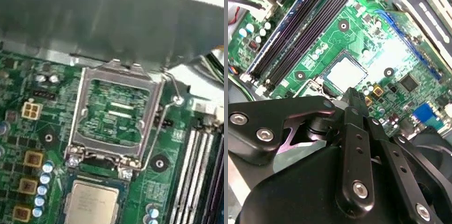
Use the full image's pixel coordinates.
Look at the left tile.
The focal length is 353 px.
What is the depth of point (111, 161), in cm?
23.0
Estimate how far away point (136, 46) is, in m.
0.164
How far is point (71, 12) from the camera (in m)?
0.132
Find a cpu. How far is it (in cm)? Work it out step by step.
Position in the image: (92, 206)
Opposite edges: (67, 201), (117, 214)
Span in pixels = √((117 − 67)² + (214 − 201)²) = 52 px
Physical span ≈ 3.3 cm
Depth = focal length × physical span / span in pixels = 353 × 3.3 / 52 = 22.4 cm
